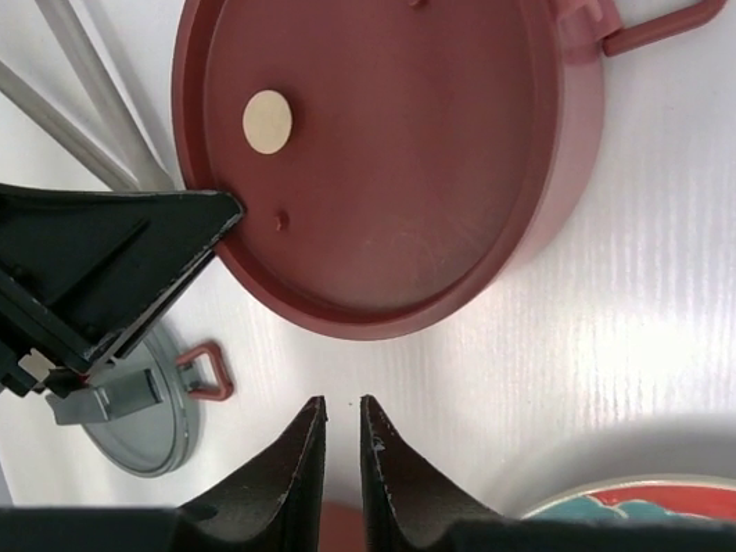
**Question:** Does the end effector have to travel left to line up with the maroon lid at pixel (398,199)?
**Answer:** No.

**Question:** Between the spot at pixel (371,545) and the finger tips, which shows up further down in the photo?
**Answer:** The spot at pixel (371,545).

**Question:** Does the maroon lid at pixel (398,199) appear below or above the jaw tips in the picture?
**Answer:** Above.

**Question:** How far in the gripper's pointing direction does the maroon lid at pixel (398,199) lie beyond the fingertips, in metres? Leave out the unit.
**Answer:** 0.07

